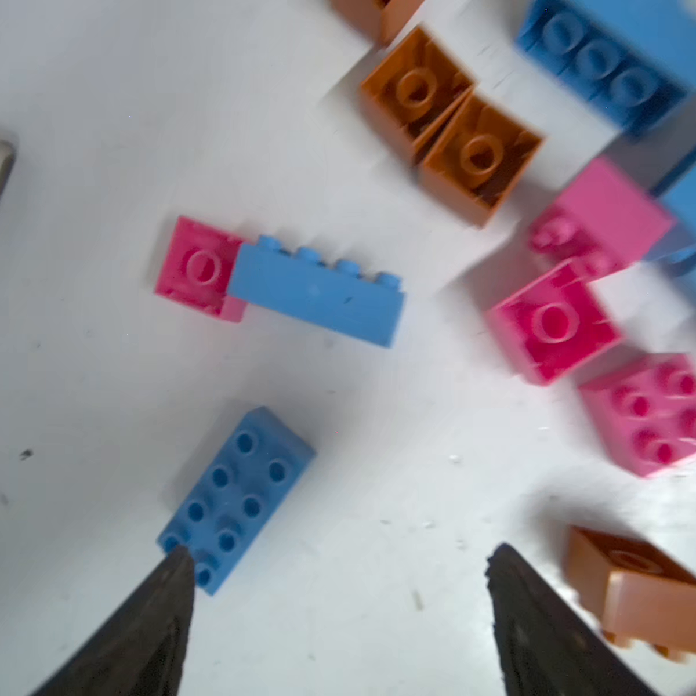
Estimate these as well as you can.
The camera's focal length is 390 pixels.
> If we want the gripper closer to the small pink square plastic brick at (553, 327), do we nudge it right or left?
right
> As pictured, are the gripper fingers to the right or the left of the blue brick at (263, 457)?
right
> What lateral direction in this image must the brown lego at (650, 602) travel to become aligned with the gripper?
left
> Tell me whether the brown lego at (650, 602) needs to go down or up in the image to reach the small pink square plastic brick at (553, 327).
up
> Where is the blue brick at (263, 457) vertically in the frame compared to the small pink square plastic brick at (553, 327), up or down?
down
